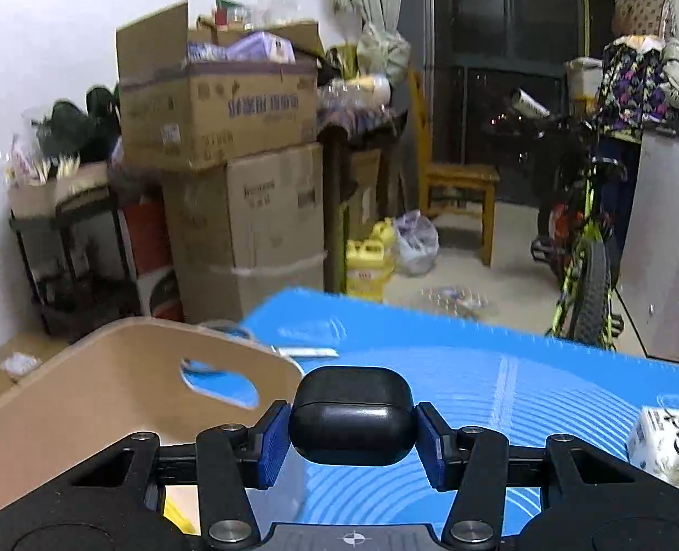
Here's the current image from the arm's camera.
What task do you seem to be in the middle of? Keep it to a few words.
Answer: Moving a small black case
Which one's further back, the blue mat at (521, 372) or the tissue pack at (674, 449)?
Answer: Probably the blue mat.
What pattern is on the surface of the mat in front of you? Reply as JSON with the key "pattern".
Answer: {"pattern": "concentric circles"}
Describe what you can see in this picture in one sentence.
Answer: My gripper is holding a small, glossy black case above a blue mat beside a tan bin, in a cluttered room with stacked cardboard boxes, a wooden chair and a bicycle.
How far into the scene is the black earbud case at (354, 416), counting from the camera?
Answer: I'd estimate 4.9 inches.
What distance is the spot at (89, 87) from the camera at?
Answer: Maybe 41.6 inches.
